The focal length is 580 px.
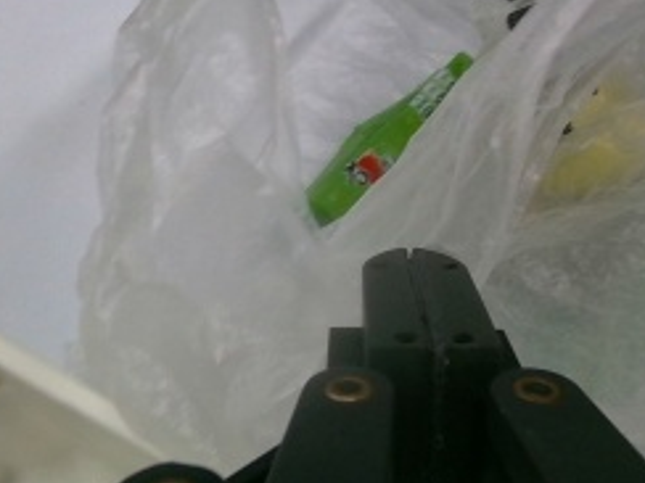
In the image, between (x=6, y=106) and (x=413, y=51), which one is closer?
(x=6, y=106)

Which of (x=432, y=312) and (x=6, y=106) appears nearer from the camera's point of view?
(x=432, y=312)

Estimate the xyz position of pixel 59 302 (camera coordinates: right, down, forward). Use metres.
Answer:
(-0.093, 0.022, 0.208)

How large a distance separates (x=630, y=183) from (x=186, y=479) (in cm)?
21.9

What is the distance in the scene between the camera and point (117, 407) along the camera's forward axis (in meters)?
0.107

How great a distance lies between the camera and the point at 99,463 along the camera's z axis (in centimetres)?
17.9

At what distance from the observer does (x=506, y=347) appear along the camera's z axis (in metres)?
0.082

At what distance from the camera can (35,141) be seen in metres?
0.242

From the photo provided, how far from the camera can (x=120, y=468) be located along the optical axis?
0.584 feet

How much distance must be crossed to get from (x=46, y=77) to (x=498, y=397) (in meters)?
0.254

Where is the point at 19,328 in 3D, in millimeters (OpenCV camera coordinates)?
(-104, 30, 203)

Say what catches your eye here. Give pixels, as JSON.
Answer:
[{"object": "green packet", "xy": [389, 143]}]

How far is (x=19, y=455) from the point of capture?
169mm

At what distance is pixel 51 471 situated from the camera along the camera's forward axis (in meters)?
0.179

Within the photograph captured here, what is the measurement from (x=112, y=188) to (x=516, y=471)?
204mm

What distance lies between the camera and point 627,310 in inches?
8.02

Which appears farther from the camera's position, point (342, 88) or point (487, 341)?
point (342, 88)

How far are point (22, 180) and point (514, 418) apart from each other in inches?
8.77
